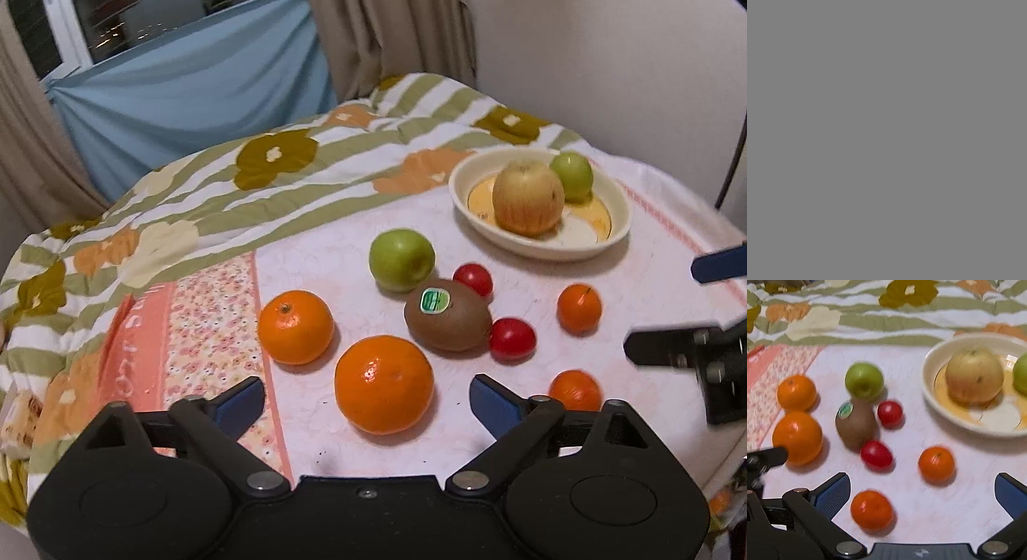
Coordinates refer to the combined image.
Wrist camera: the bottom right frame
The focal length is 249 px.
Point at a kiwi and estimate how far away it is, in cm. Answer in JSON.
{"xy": [855, 425], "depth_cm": 26.3}
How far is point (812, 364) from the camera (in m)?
0.406
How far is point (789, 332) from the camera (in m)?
0.867
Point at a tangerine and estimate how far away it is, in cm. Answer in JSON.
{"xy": [871, 509], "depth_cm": 20.6}
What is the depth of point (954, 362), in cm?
28.7
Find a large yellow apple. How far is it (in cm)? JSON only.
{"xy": [974, 375], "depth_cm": 27.5}
